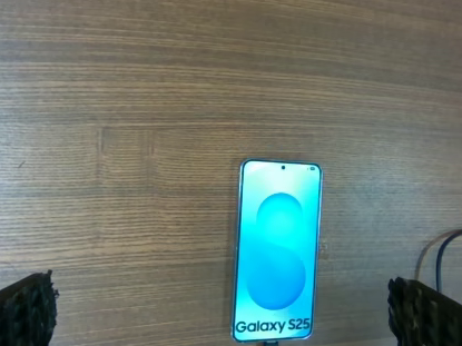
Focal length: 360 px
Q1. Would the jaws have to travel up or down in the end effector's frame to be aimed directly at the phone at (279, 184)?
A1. down

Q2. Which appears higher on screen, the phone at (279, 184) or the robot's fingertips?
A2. the phone at (279, 184)

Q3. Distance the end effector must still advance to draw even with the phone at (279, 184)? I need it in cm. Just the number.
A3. 18.7

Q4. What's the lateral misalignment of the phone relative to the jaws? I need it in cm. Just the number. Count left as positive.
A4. -4.1

